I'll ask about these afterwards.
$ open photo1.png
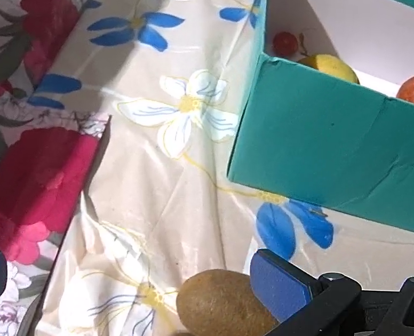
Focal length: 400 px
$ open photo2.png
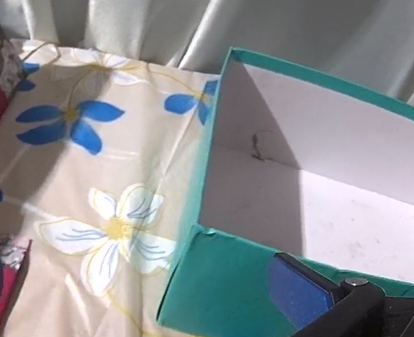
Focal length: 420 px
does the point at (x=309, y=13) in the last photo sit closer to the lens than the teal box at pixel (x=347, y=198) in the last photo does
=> nope
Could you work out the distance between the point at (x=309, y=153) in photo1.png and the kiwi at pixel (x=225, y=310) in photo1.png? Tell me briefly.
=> approx 4.6 inches
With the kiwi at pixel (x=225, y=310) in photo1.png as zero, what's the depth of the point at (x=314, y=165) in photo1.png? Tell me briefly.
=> by 2.6 inches
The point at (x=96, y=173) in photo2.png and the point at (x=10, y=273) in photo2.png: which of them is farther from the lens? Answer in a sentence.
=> The point at (x=96, y=173) in photo2.png sits farther back.
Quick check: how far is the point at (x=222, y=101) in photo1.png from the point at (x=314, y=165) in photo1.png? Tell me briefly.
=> Looks like 4.8 inches.
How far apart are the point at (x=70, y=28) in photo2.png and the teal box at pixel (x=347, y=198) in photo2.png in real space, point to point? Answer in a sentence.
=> The distance is about 15.2 inches.
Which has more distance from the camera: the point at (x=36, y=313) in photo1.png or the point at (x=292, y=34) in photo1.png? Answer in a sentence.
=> The point at (x=292, y=34) in photo1.png is the farther one.
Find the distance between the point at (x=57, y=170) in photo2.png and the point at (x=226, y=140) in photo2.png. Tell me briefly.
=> Estimated: 6.6 inches.
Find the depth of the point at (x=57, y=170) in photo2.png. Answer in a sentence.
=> It's about 13.8 inches away.
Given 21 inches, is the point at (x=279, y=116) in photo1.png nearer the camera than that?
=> yep
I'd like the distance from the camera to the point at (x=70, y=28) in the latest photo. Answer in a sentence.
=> The camera is 19.5 inches from the point at (x=70, y=28) in the latest photo.
